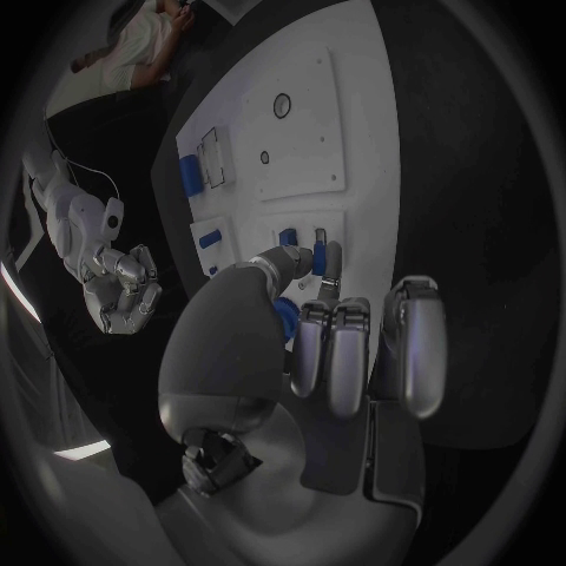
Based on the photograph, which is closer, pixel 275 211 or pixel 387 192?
pixel 387 192

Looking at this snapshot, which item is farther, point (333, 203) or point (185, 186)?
point (185, 186)

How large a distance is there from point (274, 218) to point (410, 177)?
0.153 m

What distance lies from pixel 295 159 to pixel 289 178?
18 mm

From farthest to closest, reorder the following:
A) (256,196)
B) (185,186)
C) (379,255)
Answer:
(185,186) > (256,196) > (379,255)

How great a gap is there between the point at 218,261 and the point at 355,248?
0.811 feet

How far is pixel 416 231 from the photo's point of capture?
11.8 cm

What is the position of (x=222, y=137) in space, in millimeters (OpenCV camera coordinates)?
(-87, -163, 175)

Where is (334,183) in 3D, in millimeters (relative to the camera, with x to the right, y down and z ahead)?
(46, -76, 134)

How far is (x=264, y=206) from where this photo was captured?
0.200 m

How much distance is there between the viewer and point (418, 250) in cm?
12.3

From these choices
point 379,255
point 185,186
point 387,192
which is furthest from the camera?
point 185,186

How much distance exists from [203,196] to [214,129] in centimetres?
12.4

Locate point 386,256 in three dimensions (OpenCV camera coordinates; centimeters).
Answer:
(10.2, -2.3, 14.1)

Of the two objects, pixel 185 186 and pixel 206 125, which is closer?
pixel 206 125

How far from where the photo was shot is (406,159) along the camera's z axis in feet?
0.325

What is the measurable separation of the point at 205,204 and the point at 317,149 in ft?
0.779

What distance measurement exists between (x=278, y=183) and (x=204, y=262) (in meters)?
0.251

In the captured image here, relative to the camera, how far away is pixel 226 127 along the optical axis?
0.177 m

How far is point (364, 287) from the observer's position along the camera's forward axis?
0.551ft

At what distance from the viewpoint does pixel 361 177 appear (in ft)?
0.411

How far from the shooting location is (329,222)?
153mm

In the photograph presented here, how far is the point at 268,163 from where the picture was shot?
162 millimetres
